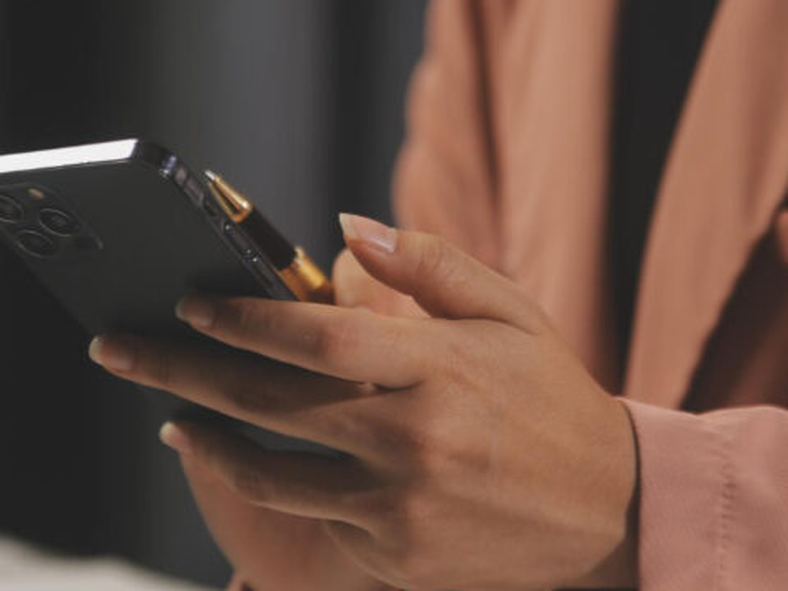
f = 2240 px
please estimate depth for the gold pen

64.2 centimeters

